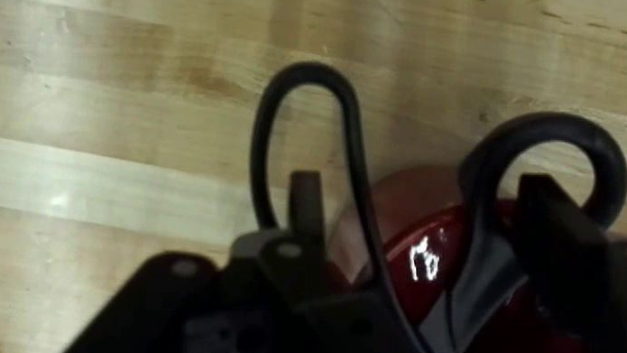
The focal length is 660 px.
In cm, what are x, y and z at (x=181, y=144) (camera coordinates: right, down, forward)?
(-5.0, -1.2, 24.9)

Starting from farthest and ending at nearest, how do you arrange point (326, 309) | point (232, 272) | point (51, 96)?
1. point (51, 96)
2. point (232, 272)
3. point (326, 309)

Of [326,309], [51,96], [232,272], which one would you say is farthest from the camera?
[51,96]

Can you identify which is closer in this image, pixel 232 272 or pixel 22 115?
pixel 232 272

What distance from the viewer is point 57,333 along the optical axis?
0.861ft

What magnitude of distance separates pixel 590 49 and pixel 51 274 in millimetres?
224

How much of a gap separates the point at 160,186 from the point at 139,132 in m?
0.022

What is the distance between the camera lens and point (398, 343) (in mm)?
92

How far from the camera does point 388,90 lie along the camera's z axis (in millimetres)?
250

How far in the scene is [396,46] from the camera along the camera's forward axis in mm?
246

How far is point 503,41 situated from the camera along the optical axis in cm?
24.9

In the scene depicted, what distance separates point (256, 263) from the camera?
0.398 ft

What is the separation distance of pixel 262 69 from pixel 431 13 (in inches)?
2.62

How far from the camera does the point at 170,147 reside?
0.818ft

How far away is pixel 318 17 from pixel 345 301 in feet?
0.530

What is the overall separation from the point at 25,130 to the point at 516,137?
175 millimetres

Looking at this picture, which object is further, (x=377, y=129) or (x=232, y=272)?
(x=377, y=129)

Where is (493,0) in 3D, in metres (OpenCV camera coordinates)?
(0.067, -0.066, 0.245)

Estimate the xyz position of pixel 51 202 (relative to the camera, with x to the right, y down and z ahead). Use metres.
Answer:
(-0.100, 0.010, 0.251)

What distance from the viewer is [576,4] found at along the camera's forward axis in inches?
9.75

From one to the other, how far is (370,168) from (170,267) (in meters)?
0.149

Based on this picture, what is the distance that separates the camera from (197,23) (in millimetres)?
240

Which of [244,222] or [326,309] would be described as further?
[244,222]
